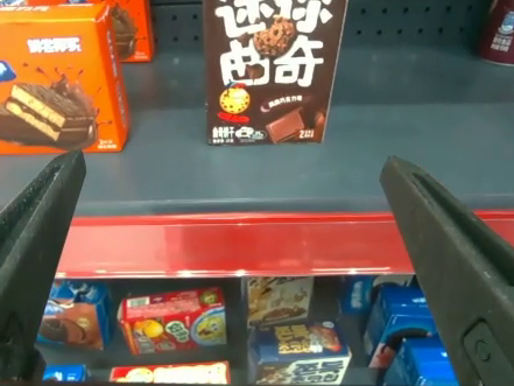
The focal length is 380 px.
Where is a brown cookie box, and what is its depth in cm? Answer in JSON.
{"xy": [279, 56], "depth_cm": 25.1}
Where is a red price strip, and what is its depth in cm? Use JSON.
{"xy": [215, 241], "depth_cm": 24.9}
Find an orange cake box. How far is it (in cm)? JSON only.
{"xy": [6, 85], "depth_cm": 27.1}
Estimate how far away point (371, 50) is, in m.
0.449
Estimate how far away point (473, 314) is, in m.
0.080
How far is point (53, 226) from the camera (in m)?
0.101
